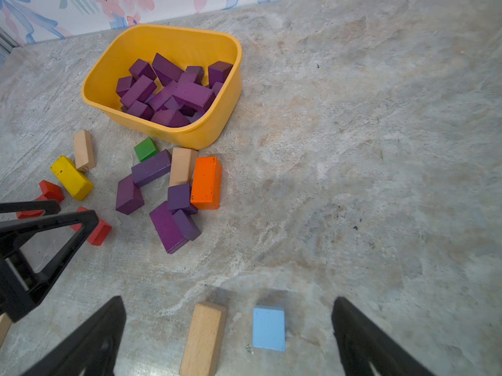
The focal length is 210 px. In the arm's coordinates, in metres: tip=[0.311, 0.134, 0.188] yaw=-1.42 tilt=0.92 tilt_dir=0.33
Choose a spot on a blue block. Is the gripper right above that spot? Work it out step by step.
Blue block: pixel (268, 316)
Spot straight below the gripper: (266, 298)
Error right in the picture: about 0.004 m
Error up in the picture: about -0.015 m
Picture right, in the arm's axes = (cos(yaw), sin(yaw)) = (cos(-1.42), sin(-1.42)) = (0.150, -0.989)
Picture up, in the arm's axes = (-sin(yaw), cos(yaw)) = (0.989, 0.150)
Move = error right * picture right + error up * picture up = 0.004 * (0.150, -0.989) + (-0.015) * (0.989, 0.150) = (-0.014, -0.006) m
New position = tip + move = (0.311, 0.134) + (-0.014, -0.006) = (0.297, 0.128) m
Length of the move = sqrt((-0.014)^2 + (-0.006)^2) = 0.015 m
Lined up (within 0.02 m)? 0.015 < 0.02, so yes
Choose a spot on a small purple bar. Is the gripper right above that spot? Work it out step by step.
Small purple bar: pixel (130, 200)
Spot straight below the gripper: (266, 298)
Error right in the picture: about -0.188 m
Error up in the picture: about 0.119 m
Picture right, in the arm's axes = (cos(yaw), sin(yaw)) = (cos(-1.42), sin(-1.42)) = (0.150, -0.989)
Picture up, in the arm's axes = (-sin(yaw), cos(yaw)) = (0.989, 0.150)
Move = error right * picture right + error up * picture up = -0.188 * (0.150, -0.989) + 0.119 * (0.989, 0.150) = (0.089, 0.204) m
New position = tip + move = (0.311, 0.134) + (0.089, 0.204) = (0.400, 0.338) m
Length of the move = sqrt(0.089^2 + 0.204^2) = 0.223 m
Lined up (within 0.02 m)? 0.223 >= 0.02, so no
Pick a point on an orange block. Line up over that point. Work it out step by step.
Orange block: pixel (207, 167)
Spot straight below the gripper: (266, 298)
Error right in the picture: about -0.068 m
Error up in the picture: about 0.150 m
Picture right, in the arm's axes = (cos(yaw), sin(yaw)) = (cos(-1.42), sin(-1.42)) = (0.150, -0.989)
Picture up, in the arm's axes = (-sin(yaw), cos(yaw)) = (0.989, 0.150)
Move = error right * picture right + error up * picture up = -0.068 * (0.150, -0.989) + 0.150 * (0.989, 0.150) = (0.138, 0.090) m
New position = tip + move = (0.311, 0.134) + (0.138, 0.090) = (0.449, 0.224) m
Length of the move = sqrt(0.138^2 + 0.090^2) = 0.165 m
Lined up before moving (within 0.02 m)? 0.165 >= 0.02, so no
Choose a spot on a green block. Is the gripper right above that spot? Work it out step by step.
Green block: pixel (145, 149)
Spot straight below the gripper: (266, 298)
Error right in the picture: about -0.185 m
Error up in the picture: about 0.203 m
Picture right, in the arm's axes = (cos(yaw), sin(yaw)) = (cos(-1.42), sin(-1.42)) = (0.150, -0.989)
Picture up, in the arm's axes = (-sin(yaw), cos(yaw)) = (0.989, 0.150)
Move = error right * picture right + error up * picture up = -0.185 * (0.150, -0.989) + 0.203 * (0.989, 0.150) = (0.173, 0.213) m
New position = tip + move = (0.311, 0.134) + (0.173, 0.213) = (0.484, 0.347) m
Length of the move = sqrt(0.173^2 + 0.213^2) = 0.274 m
Lined up (within 0.02 m)? 0.274 >= 0.02, so no
